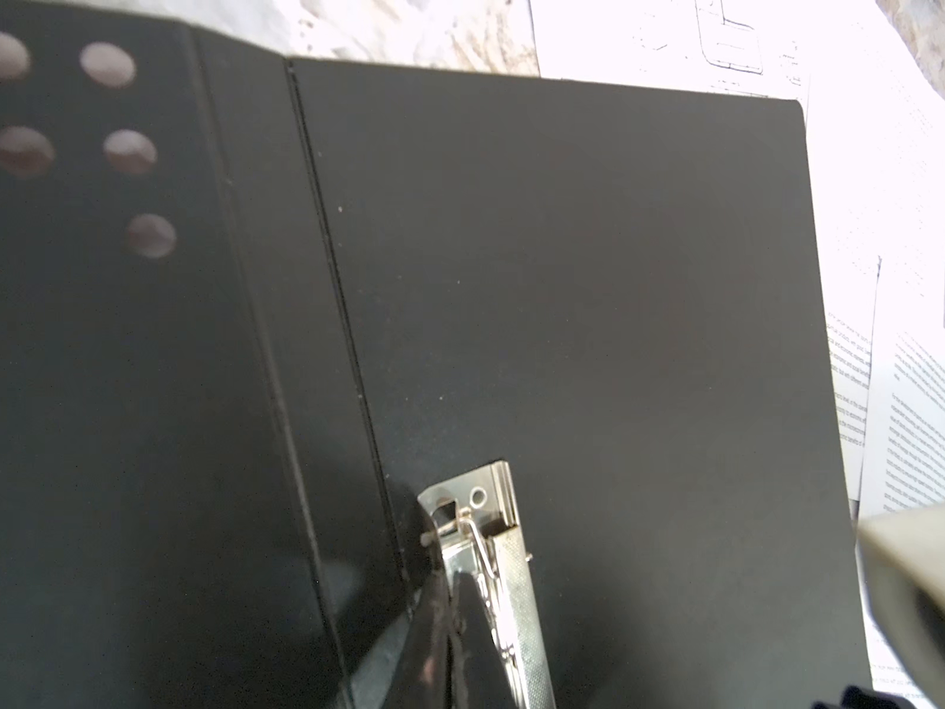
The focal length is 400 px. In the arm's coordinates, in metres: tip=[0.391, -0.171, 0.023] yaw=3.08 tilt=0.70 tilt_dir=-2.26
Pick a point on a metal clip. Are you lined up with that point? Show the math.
Metal clip: pixel (470, 503)
Going straight down, the gripper lands at: (439, 591)
Gap right in the image ≈ 0.009 m
Gap up in the image ≈ 0.019 m
Image right, in the arm's axes = (cos(yaw), sin(yaw)) = (cos(3.08), sin(3.08)) = (-0.998, 0.062)
Image up, in the arm's axes = (-sin(yaw), cos(yaw)) = (-0.062, -0.998)
Move = gap right * image right + gap up * image up = 0.009 * (-0.998, 0.062) + 0.019 * (-0.062, -0.998) = (-0.010, -0.018) m
Goal = tip + move = (0.391, -0.171) + (-0.010, -0.018) = (0.381, -0.189) m
Length of the move = sqrt((-0.010)^2 + (-0.018)^2) = 0.021 m
Lined up (within 0.02 m)? 0.021 >= 0.02, so no
